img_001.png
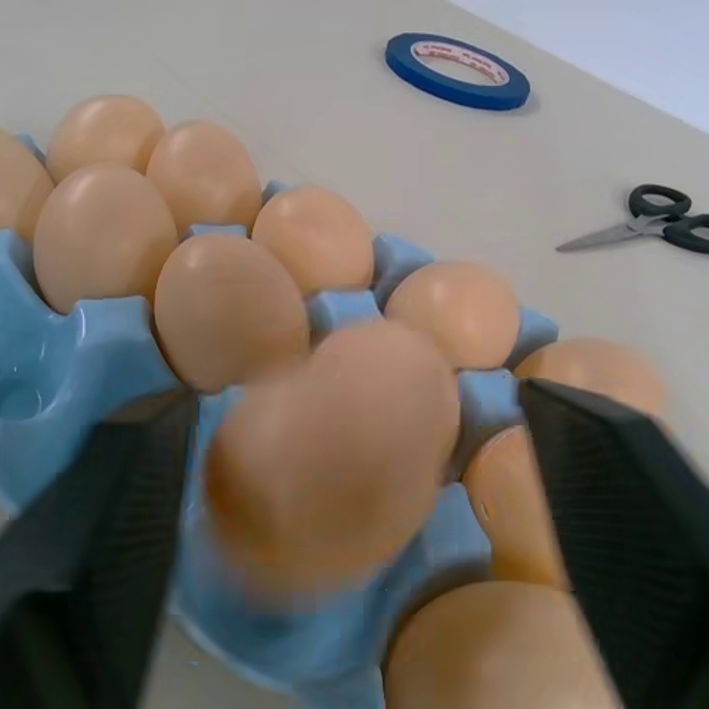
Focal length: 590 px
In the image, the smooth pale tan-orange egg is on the left.
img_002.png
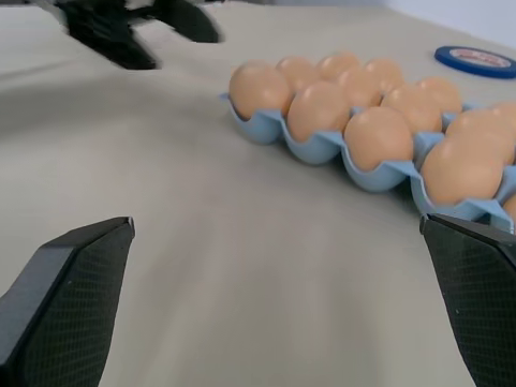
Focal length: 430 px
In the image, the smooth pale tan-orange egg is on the right.
